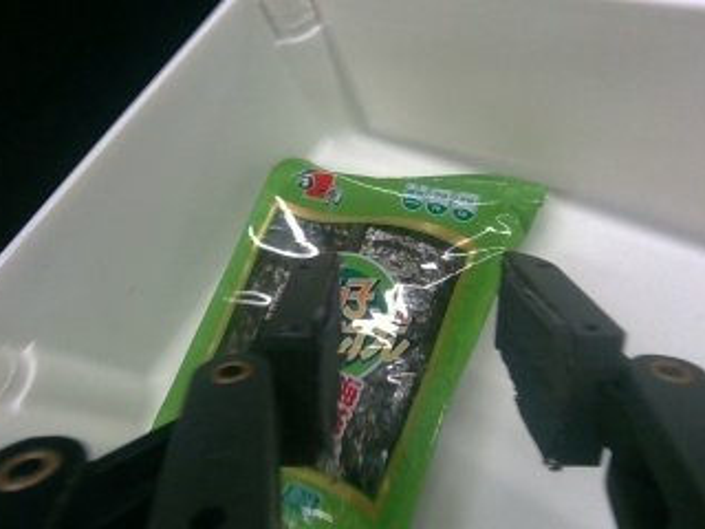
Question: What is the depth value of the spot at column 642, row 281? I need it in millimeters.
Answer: 156

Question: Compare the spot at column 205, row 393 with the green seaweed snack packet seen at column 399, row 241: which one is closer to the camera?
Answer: spot at column 205, row 393

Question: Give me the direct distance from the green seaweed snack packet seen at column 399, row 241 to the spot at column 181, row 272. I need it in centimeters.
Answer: 9.3

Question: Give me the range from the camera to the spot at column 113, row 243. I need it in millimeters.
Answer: 178

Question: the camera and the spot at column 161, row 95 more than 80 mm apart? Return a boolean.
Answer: true

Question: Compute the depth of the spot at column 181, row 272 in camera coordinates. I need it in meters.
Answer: 0.202

